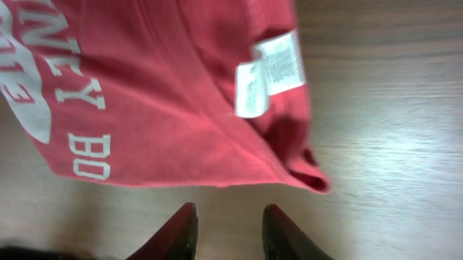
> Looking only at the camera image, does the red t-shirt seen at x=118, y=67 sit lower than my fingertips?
no
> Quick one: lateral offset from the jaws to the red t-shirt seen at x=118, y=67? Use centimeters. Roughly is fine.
9 centimeters to the left
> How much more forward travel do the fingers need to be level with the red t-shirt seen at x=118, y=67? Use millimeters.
118 millimeters
